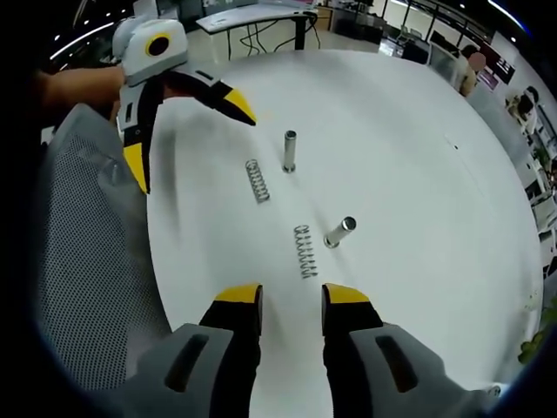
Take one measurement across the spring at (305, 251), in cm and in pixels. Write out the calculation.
Physical span: about 5.2 cm
Edges: (300, 226), (310, 276)
Span in the image = sqrt((310 - 300)^2 + (276 - 226)^2) = 51 px
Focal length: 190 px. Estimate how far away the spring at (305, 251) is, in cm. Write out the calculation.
Depth = focal length * physical span / span in the image = 190 * 5.2 / 51 = 19.4 cm
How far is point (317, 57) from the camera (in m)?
0.395
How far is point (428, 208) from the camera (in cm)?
20.2
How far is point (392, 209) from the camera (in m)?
0.201
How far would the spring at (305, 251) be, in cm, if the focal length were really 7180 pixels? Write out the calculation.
Depth = focal length * physical span / span in the image = 7180 * 5.2 / 51 = 732.1 cm
